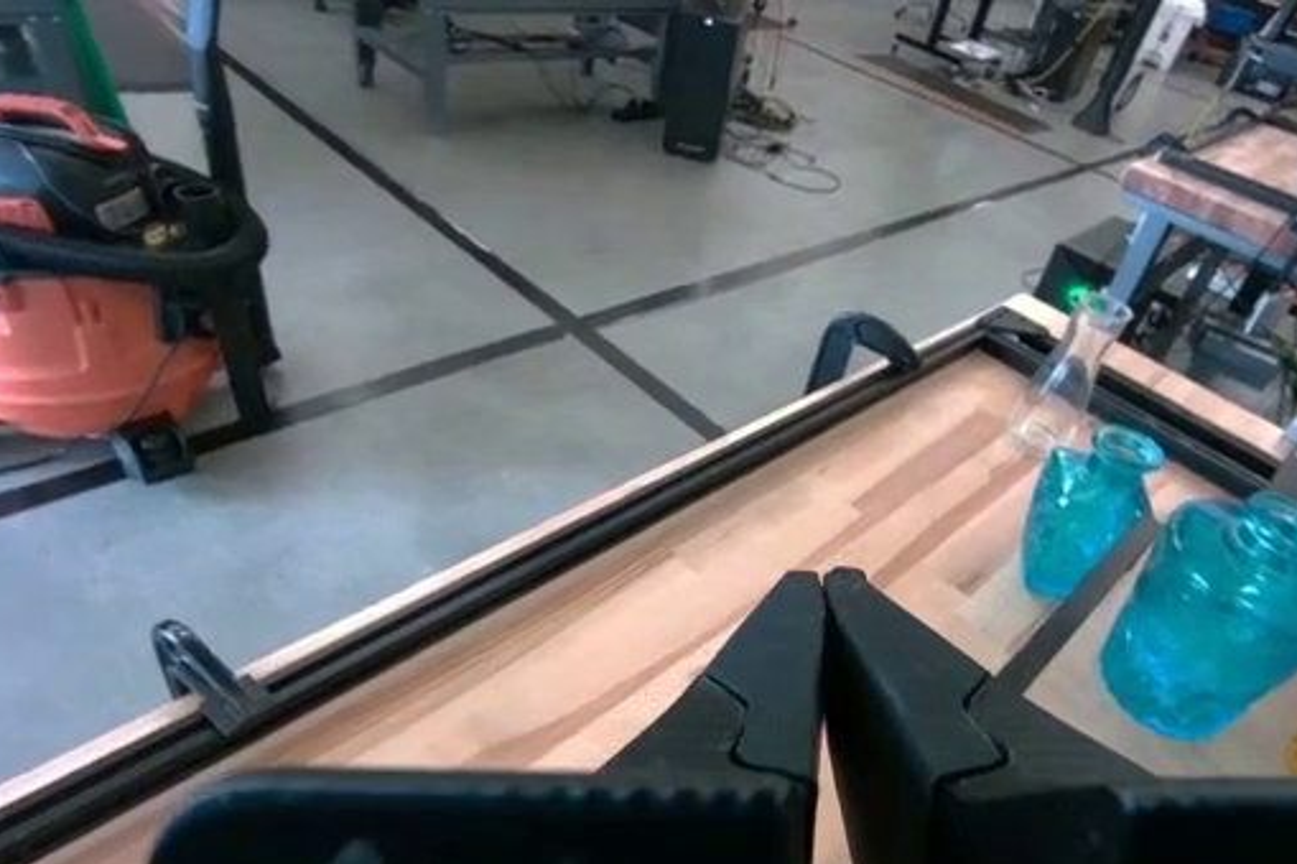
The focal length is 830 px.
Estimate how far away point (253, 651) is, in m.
1.378
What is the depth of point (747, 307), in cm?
271.2
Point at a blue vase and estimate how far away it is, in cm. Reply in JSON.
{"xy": [1242, 607], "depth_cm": 29.0}
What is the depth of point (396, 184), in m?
2.890
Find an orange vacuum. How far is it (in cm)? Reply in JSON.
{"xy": [98, 251], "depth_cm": 136.8}
